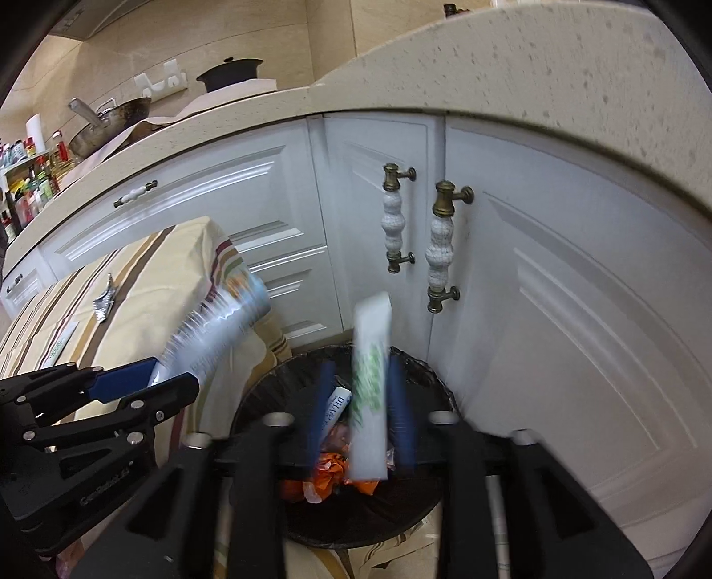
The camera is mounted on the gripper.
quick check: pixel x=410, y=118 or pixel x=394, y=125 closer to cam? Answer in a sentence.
Between pixel x=394, y=125 and pixel x=410, y=118, the nearer to the camera turns out to be pixel x=410, y=118.
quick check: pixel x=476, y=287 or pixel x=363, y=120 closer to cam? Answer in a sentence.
Between pixel x=363, y=120 and pixel x=476, y=287, the nearer to the camera turns out to be pixel x=476, y=287.
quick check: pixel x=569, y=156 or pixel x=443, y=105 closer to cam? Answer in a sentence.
Between pixel x=443, y=105 and pixel x=569, y=156, the nearer to the camera turns out to be pixel x=569, y=156.
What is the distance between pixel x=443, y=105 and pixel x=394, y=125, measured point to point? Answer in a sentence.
A string stretched from pixel x=443, y=105 to pixel x=394, y=125 would measure 0.119 meters.
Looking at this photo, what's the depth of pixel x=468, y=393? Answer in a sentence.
Relative to the camera, pixel x=468, y=393 sits at a depth of 0.265 meters.
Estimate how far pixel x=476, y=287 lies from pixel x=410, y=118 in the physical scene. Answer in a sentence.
Measured in 3D, the distance from pixel x=410, y=118 to pixel x=476, y=287 is 0.157 meters.
